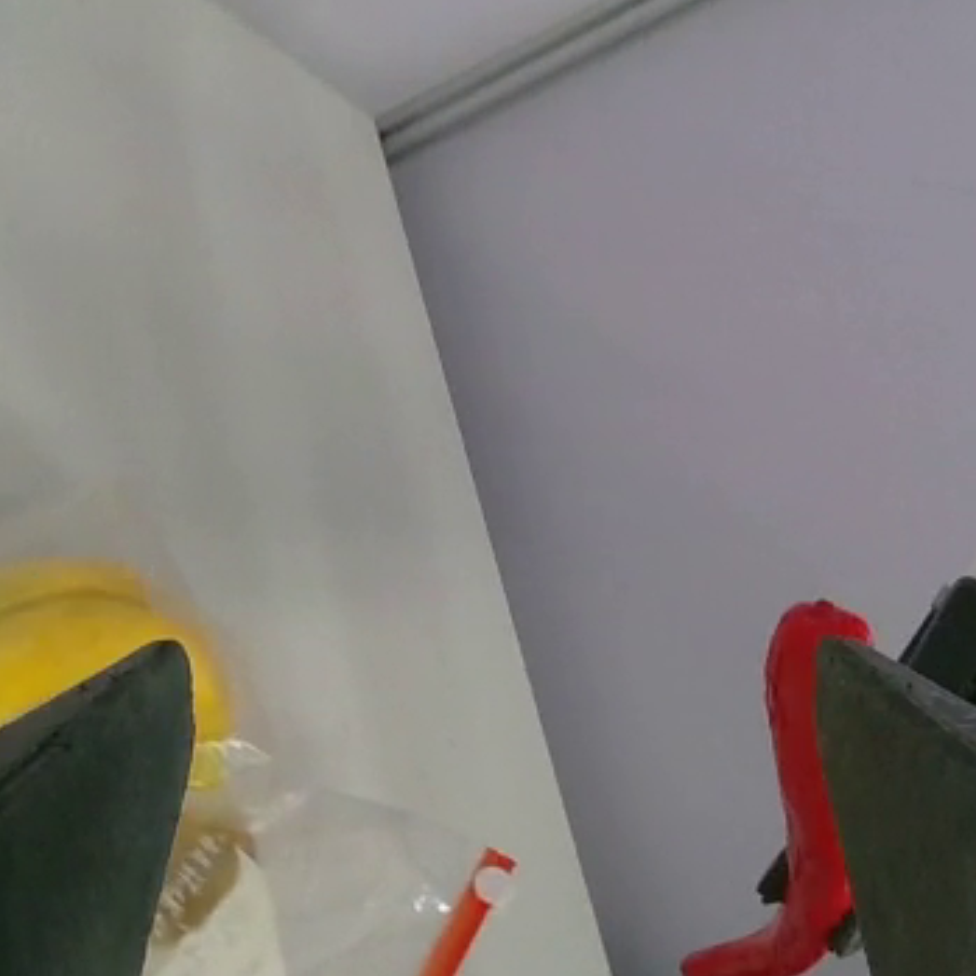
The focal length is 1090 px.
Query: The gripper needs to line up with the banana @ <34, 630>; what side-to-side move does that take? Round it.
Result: For the banana @ <34, 630>: 5 inches left.
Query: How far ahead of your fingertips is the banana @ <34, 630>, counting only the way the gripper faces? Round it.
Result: Approx. 4 inches.
